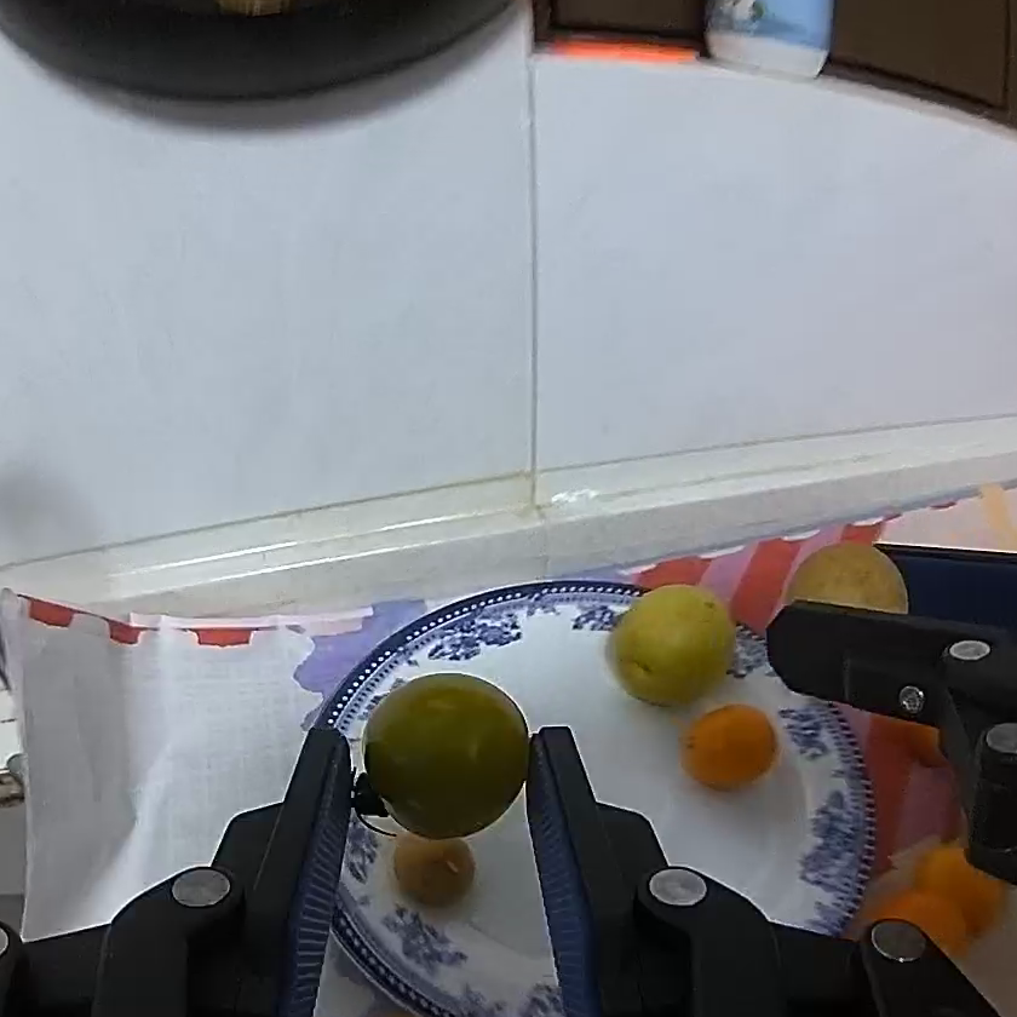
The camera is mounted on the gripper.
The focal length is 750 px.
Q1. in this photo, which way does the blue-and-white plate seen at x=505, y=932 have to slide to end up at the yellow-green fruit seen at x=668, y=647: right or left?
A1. right

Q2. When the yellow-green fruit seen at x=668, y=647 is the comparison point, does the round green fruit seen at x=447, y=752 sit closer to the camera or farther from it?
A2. closer

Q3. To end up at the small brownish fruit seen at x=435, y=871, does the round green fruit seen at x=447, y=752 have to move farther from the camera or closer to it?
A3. farther

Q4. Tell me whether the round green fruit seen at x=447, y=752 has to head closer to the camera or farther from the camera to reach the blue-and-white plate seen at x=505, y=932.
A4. farther

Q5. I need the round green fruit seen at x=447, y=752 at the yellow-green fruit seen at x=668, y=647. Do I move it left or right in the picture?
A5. right

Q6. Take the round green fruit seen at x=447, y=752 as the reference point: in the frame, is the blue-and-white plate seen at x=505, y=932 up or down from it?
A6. down

